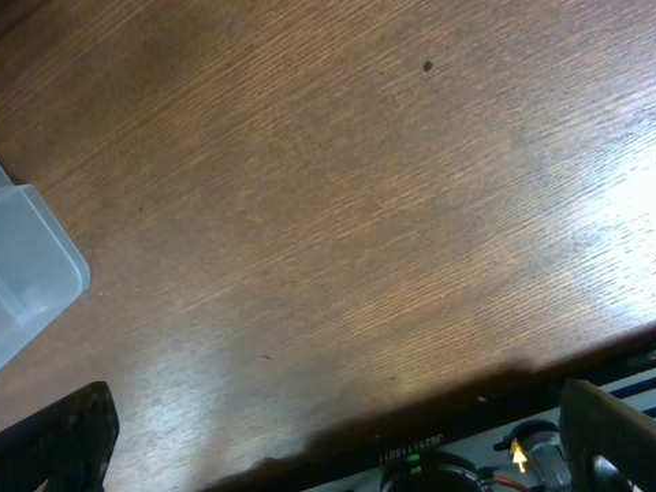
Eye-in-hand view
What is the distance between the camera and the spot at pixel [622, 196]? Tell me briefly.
Somewhere near 0.225 meters.
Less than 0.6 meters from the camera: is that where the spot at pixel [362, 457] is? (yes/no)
Yes.
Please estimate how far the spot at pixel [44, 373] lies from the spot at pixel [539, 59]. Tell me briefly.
Approximately 0.376 meters.
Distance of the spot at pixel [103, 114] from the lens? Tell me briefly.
Approximately 0.246 meters.
